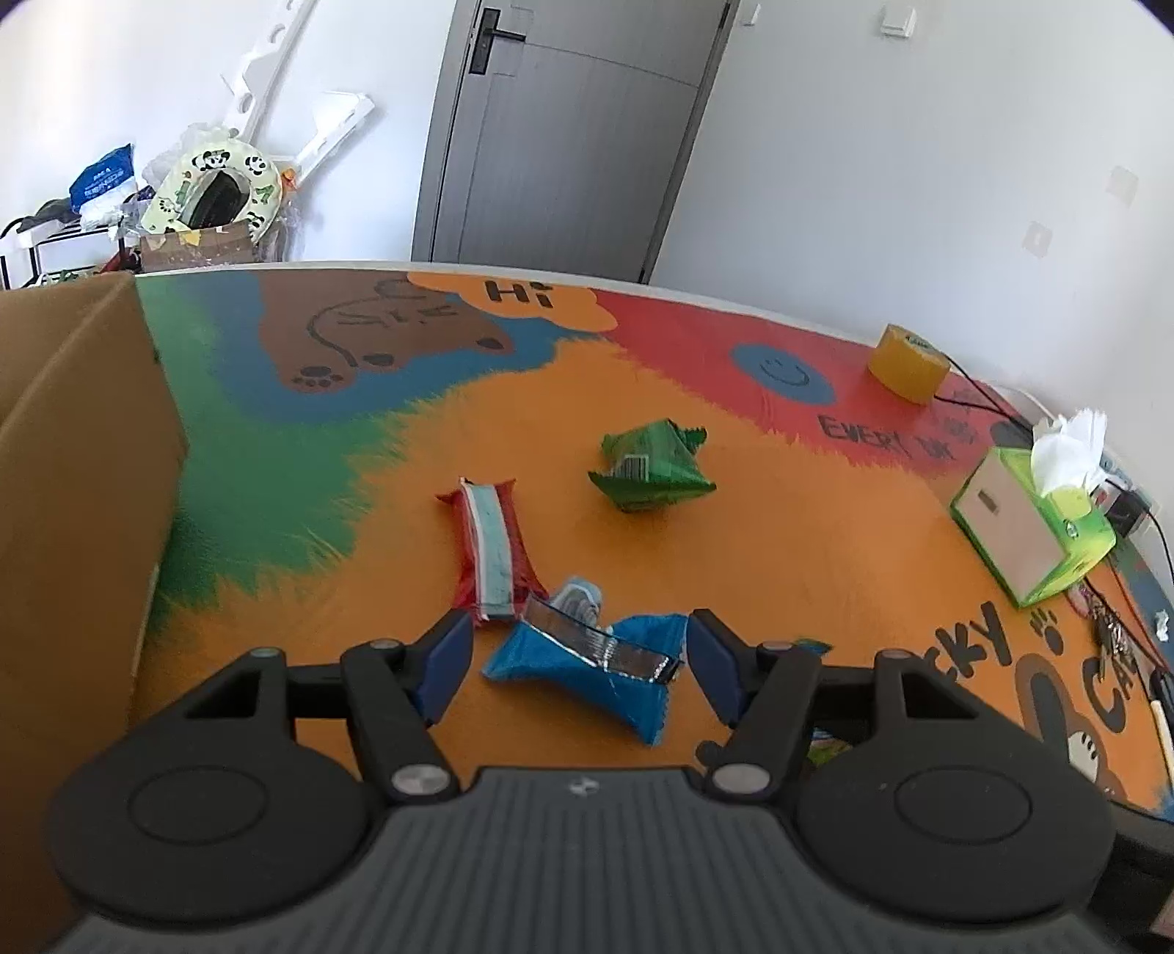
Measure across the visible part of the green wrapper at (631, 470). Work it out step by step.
Actual span: about 4.6 cm
Endpoints: (592, 481), (694, 454)
Span in the image = sqrt((694 - 592)^2 + (481 - 454)^2) = 106 px
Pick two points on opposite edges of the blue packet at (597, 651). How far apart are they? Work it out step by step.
Actual span: about 5.0 cm
Endpoints: (521, 620), (669, 681)
Span in the image = sqrt((669 - 521)^2 + (681 - 620)^2) = 160 px
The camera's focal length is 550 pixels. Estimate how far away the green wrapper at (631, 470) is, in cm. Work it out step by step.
Depth = focal length * actual span / span in the image = 550 * 4.6 / 106 = 23.9 cm
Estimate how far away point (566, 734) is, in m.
0.162
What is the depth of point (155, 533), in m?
0.135
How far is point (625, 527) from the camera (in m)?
0.239
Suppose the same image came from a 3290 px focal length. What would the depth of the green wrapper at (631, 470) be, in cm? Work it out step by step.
Depth = focal length * actual span / span in the image = 3290 * 4.6 / 106 = 142.8 cm
